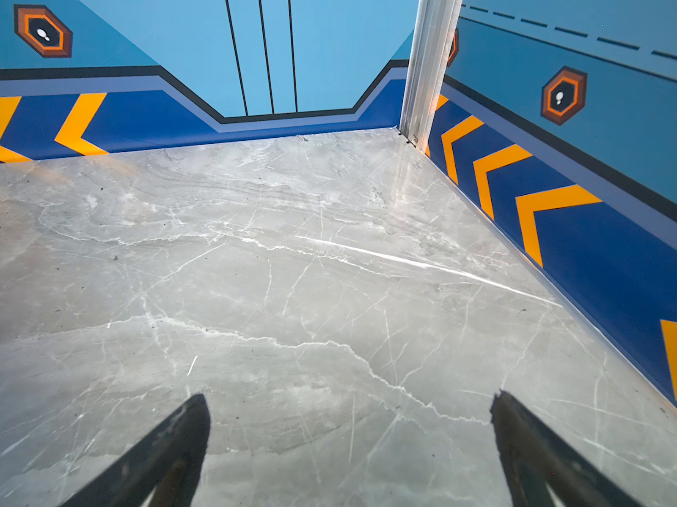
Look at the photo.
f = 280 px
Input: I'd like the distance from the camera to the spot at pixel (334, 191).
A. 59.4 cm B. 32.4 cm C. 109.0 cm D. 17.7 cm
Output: B.
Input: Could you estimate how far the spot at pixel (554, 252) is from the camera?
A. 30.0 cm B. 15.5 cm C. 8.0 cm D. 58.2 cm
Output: A.
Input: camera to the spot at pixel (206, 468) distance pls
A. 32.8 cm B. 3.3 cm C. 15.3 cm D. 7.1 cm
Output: C.
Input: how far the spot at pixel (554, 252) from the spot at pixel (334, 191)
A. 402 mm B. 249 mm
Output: B.
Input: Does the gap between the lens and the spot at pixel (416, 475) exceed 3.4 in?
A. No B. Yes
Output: B.
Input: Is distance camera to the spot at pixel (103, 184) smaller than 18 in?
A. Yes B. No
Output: A.
